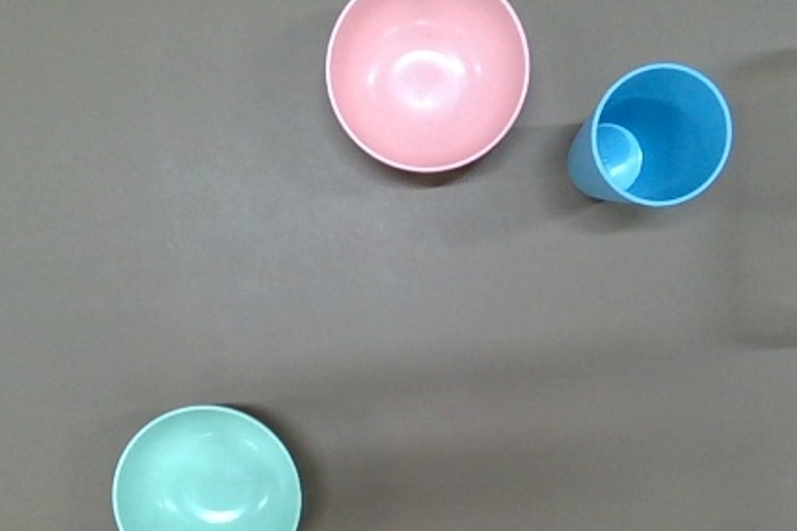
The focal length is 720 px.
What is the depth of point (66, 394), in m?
0.564
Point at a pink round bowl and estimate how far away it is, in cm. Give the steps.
Position in the image: (427, 54)
Edges: (326, 68), (527, 68)
Size in the image = 527 - 326 = 201 px
True size ≈ 13.4 cm
Distance from the camera = focal length · true size / size in the image = 720 · 13.4 / 201 = 48.0 cm
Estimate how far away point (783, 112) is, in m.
0.524
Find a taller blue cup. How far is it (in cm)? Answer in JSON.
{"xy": [650, 148], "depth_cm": 50.8}
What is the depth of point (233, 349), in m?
0.556
